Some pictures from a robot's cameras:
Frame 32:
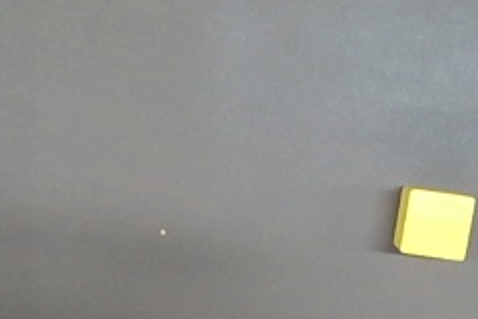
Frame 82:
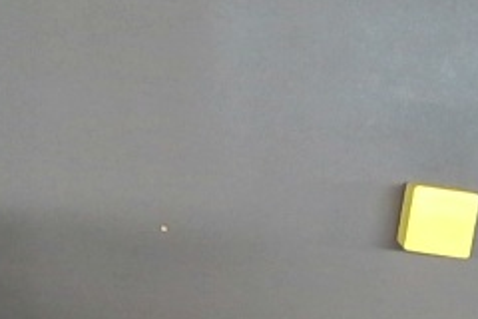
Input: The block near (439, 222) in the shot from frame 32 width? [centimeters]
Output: 5.7
